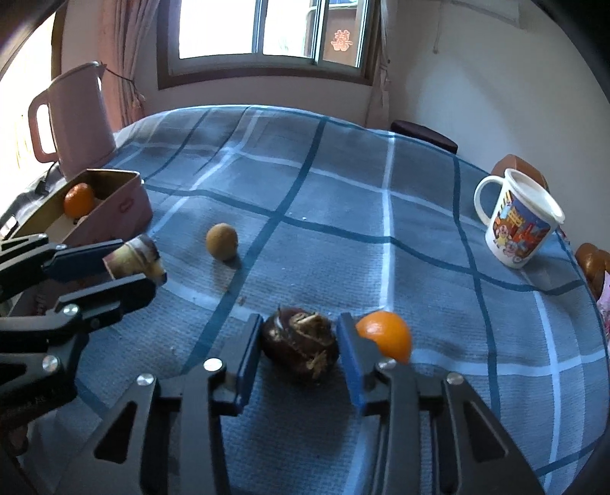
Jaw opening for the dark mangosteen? It measures about 4.0 centimetres.
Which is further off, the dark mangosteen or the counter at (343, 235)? The counter, I'd say.
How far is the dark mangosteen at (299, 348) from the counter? They're about 12.4 centimetres apart.
